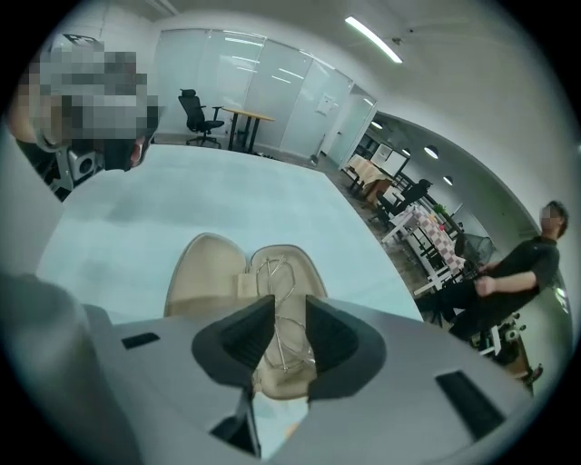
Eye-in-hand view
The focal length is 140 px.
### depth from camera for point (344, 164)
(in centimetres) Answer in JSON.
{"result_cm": 384.7}

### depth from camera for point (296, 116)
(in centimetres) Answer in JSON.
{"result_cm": 260.6}

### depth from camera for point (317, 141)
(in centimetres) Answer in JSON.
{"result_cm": 318.2}

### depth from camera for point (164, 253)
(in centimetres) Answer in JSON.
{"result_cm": 14.2}

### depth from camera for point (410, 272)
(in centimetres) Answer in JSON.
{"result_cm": 166.6}

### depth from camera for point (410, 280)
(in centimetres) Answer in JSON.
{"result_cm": 153.6}

